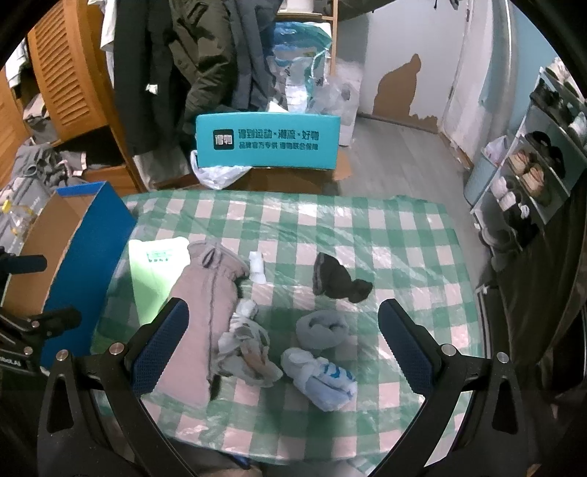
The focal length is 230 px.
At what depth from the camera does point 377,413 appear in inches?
7.83

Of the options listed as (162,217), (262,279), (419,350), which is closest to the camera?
(419,350)

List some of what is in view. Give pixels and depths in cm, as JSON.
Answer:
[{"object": "teal sign", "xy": [266, 141], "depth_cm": 49.7}, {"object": "green-and-white checked cloth", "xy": [367, 228], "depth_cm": 36.0}]

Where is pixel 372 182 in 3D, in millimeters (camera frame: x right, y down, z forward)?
(417, -258, 989)

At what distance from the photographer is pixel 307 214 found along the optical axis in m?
0.374

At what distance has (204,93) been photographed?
1.388 ft

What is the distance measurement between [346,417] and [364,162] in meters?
1.117

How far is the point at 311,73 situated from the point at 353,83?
0.621 meters

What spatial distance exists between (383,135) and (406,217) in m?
1.180

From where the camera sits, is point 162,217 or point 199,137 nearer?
point 162,217

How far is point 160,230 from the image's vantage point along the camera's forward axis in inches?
13.94

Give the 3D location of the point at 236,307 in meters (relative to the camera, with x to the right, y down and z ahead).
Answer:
(-0.060, 0.088, 0.270)

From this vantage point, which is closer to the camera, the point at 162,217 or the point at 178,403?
the point at 178,403

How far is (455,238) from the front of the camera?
324 millimetres

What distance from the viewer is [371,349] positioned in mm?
259

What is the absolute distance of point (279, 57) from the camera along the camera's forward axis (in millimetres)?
408

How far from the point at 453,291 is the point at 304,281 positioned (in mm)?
245

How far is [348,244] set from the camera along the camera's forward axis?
34.9 centimetres
